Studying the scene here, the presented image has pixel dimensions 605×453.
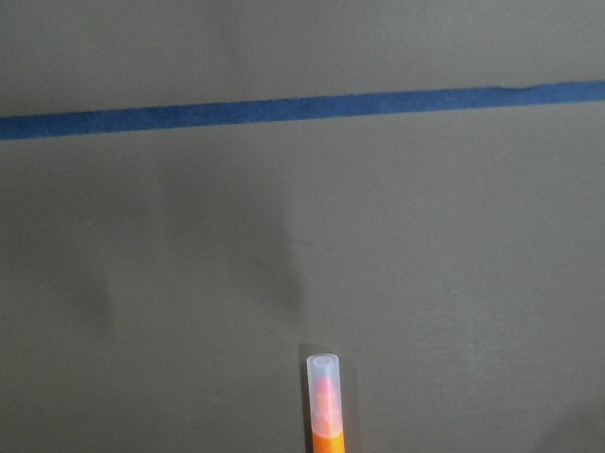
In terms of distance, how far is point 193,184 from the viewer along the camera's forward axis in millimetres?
212

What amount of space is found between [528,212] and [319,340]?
0.404 ft

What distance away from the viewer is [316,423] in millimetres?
219

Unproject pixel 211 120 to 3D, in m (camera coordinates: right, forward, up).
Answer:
(-0.042, 0.210, 0.049)

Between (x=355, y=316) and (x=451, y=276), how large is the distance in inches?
2.06

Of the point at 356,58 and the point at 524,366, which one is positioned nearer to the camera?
the point at 356,58

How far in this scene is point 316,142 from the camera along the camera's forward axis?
215 mm

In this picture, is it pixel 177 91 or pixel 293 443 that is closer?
pixel 177 91

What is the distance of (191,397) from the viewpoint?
22.2 cm

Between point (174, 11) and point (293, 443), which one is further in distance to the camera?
point (293, 443)

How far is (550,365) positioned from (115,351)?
8.70 inches

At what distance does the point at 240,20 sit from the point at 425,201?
121 millimetres

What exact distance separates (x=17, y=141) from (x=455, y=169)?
0.204m

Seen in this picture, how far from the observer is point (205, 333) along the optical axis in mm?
219

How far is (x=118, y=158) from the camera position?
8.19 inches

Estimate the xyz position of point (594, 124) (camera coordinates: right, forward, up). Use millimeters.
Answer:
(147, 227, 51)

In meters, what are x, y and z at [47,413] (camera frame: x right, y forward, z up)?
(-0.122, 0.216, -0.089)

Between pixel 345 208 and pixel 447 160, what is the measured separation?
55mm

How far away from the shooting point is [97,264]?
0.694 feet

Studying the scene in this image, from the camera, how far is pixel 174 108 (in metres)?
0.208

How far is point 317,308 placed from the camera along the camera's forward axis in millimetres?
223
